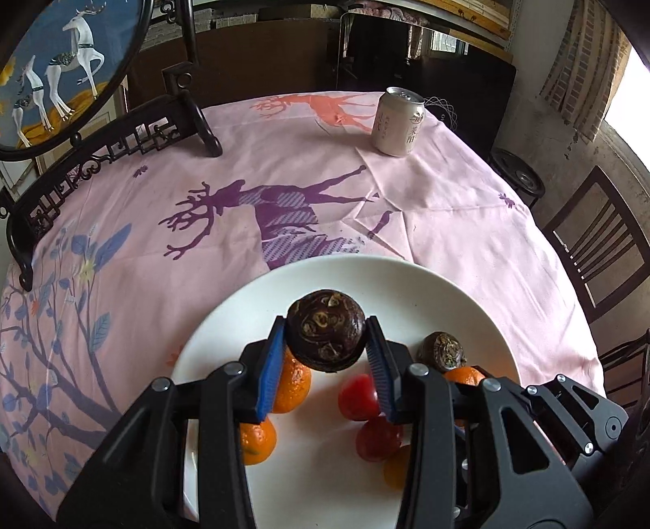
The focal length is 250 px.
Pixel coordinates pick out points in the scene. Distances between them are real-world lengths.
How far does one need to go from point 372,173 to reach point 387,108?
0.302 feet

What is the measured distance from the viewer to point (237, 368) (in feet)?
0.255

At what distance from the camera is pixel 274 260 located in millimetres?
207

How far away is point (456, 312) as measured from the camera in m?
0.172

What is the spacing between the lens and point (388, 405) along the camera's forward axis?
0.070m

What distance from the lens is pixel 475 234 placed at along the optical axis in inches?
9.72

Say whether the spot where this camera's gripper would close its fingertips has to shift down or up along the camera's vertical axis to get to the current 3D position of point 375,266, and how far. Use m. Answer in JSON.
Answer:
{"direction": "up", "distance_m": 0.029}

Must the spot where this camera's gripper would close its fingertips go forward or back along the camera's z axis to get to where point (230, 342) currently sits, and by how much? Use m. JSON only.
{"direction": "forward", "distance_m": 0.019}

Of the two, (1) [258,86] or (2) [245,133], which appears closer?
(2) [245,133]

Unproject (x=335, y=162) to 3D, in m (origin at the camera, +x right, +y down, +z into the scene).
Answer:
(0.013, -0.120, 0.297)

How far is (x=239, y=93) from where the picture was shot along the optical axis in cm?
76.3

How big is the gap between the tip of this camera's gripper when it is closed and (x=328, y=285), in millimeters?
51

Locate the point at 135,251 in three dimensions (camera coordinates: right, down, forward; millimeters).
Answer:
(-193, -7, 200)

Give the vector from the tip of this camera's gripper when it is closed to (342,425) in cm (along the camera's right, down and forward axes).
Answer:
(1.2, 7.8, 1.1)

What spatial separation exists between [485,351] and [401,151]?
27.0 centimetres

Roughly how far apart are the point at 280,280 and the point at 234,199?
0.424ft

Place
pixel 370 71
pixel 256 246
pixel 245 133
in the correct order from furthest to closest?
pixel 370 71, pixel 245 133, pixel 256 246

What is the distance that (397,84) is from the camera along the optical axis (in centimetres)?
190.6

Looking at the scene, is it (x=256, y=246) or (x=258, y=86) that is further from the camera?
(x=258, y=86)

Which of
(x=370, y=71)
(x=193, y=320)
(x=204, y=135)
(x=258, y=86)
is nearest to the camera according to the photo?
(x=193, y=320)

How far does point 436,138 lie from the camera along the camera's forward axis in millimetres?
362

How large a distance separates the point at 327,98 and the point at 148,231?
0.401 m

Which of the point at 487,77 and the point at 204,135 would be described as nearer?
the point at 204,135

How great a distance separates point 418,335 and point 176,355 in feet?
0.615

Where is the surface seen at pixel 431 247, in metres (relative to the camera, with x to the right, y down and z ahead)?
(0.106, -0.011, 0.232)

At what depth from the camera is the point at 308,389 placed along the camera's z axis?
0.140 metres

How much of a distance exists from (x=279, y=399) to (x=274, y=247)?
0.128 m
